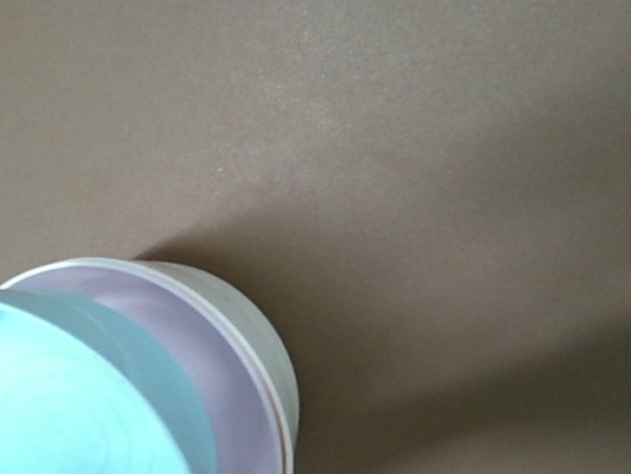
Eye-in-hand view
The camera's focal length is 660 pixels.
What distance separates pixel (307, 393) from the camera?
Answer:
0.23 m
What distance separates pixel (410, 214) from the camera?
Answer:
0.22 m
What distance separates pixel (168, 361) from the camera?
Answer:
0.17 m
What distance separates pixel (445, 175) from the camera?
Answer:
0.21 m
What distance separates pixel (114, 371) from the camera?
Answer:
0.14 m
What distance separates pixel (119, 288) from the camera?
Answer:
0.23 m
